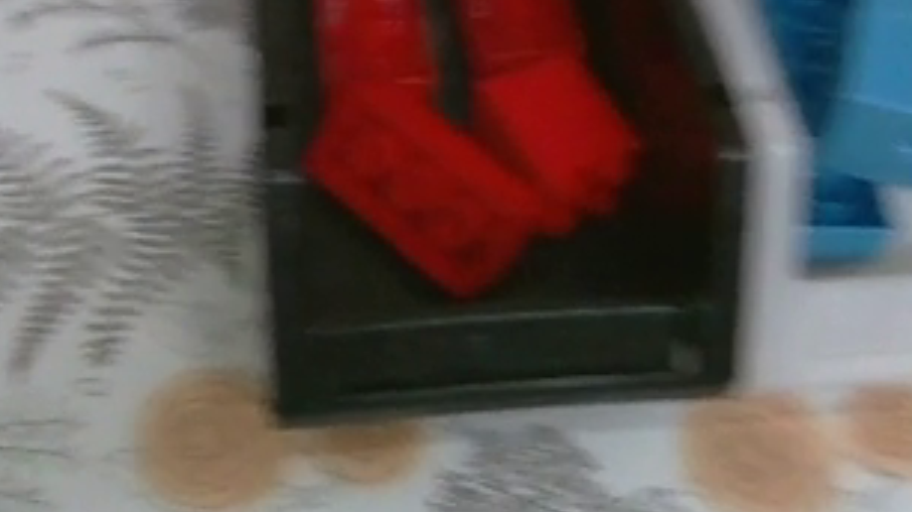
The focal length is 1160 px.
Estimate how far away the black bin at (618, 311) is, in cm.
28.9
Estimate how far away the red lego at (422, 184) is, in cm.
33.7
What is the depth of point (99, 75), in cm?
38.4
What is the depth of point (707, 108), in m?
0.29
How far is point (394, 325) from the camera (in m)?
0.28
